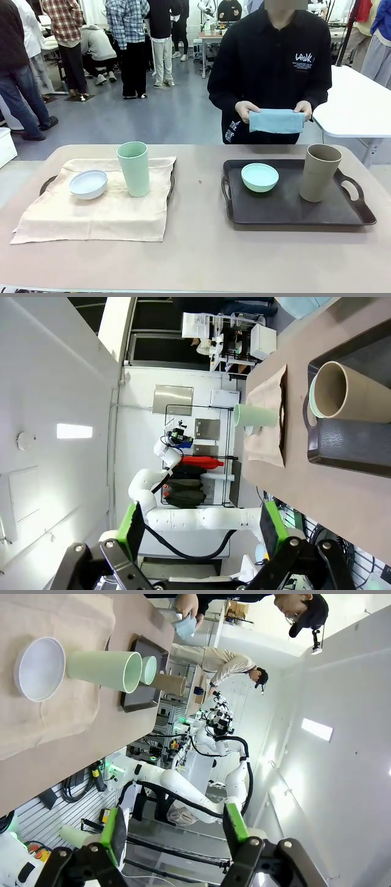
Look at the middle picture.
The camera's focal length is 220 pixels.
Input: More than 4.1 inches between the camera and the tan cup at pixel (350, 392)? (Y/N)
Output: Y
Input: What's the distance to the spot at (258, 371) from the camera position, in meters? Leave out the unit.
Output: 1.048
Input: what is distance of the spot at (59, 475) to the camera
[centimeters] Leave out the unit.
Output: 215.6
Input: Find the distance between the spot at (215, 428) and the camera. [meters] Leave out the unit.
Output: 4.448
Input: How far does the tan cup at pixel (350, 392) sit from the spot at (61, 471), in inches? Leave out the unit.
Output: 104.8
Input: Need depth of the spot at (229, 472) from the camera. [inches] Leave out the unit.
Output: 176.6
